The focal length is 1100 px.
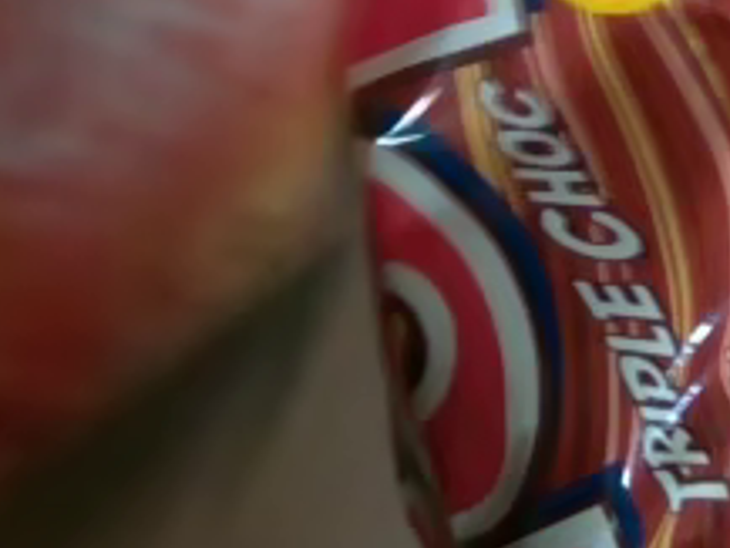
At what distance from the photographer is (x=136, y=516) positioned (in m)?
0.16

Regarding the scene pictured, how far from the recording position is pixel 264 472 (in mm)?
195

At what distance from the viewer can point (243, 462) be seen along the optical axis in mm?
188

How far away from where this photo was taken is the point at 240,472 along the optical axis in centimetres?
18.7
